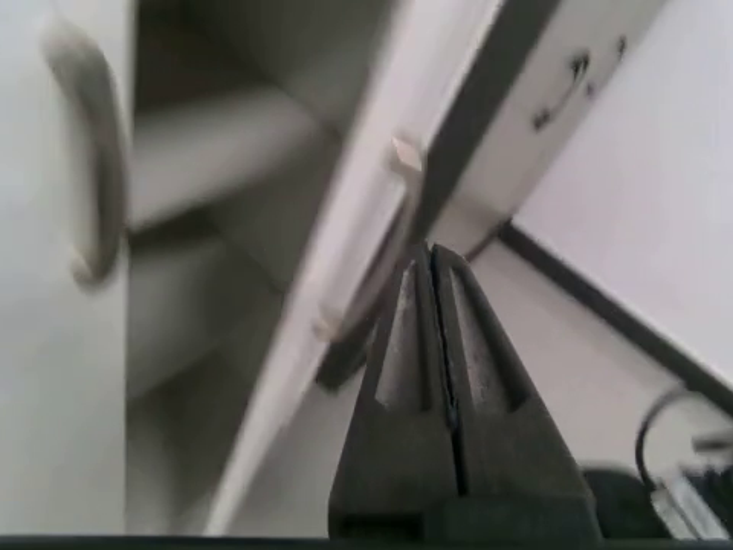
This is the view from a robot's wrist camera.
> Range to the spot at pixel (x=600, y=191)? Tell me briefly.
Approximately 107.4 cm.
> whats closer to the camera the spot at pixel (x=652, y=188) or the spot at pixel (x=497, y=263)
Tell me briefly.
I'd say the spot at pixel (x=652, y=188).
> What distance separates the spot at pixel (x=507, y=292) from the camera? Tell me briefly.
Looks like 128.1 cm.
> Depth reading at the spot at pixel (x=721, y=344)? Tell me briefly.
108.5 cm, roughly.
